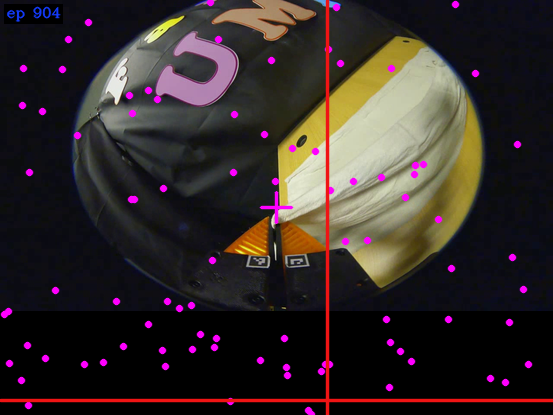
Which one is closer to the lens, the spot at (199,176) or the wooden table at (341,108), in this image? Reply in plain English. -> Going with the wooden table at (341,108).
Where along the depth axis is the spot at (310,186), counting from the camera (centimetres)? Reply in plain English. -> That's 33.1 cm.
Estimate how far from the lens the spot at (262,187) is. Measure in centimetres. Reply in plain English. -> 69.5 cm or so.
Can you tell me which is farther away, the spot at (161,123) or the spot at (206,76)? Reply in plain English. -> It would be the spot at (161,123).
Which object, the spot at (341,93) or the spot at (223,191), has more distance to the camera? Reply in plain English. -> The spot at (223,191), it's more distant.
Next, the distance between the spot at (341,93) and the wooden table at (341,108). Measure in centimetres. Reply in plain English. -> Around 9.9 cm.
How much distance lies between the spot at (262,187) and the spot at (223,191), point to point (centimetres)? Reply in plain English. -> Approximately 19.8 cm.
